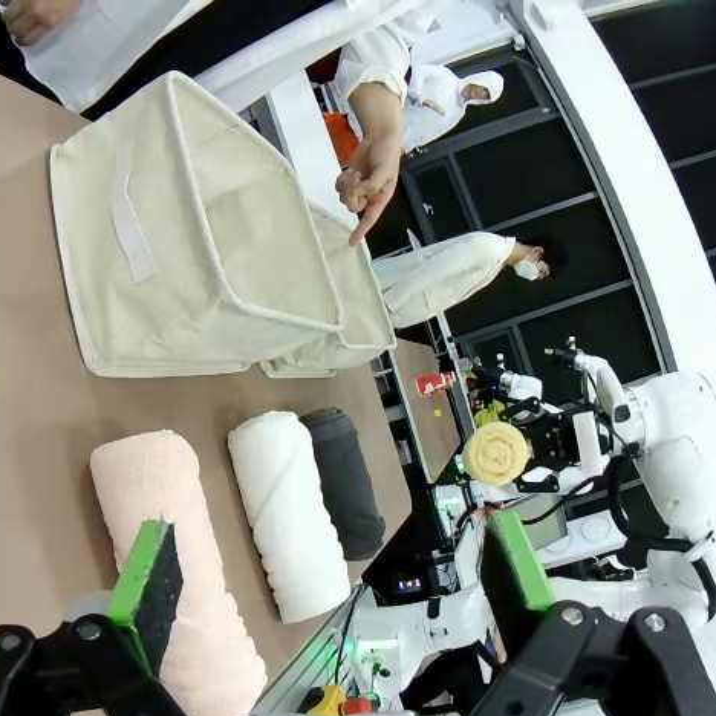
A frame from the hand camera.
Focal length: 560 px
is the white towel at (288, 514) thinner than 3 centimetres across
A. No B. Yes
A. No
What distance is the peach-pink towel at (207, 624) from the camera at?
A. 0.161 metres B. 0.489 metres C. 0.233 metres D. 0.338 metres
D. 0.338 metres
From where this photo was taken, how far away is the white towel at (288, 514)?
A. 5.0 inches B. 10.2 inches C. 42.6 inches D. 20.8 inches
D. 20.8 inches
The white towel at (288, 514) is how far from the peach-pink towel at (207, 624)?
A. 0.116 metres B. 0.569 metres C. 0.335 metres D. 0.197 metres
D. 0.197 metres
